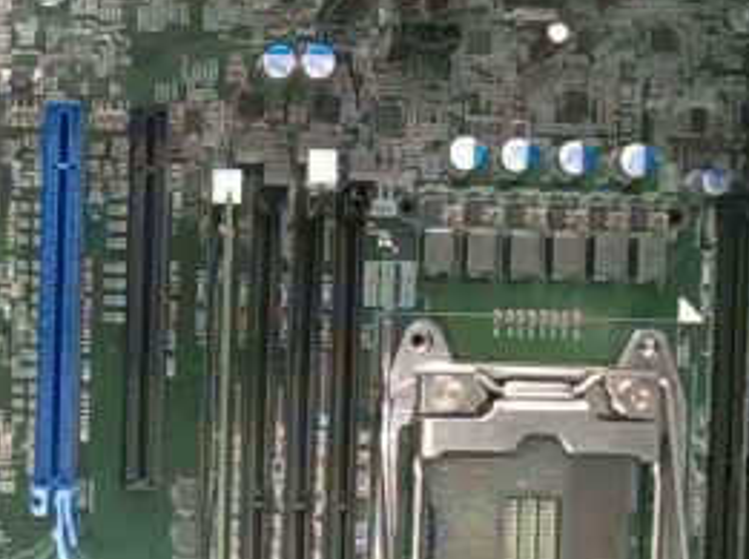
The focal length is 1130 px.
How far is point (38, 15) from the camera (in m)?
0.27
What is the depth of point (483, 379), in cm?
27.3
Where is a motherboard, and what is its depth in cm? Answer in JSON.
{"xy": [99, 316], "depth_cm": 27.4}
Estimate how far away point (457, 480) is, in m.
0.27
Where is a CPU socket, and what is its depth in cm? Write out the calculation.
Pixel: (535, 537)
Edges: (380, 525), (687, 538)
Size in pixels = sqrt((687 - 380)^2 + (538 - 525)^2) = 307 px
Physical size ≈ 7.6 cm
Depth = focal length * physical size / size in pixels = 1130 * 7.6 / 307 = 28.0 cm
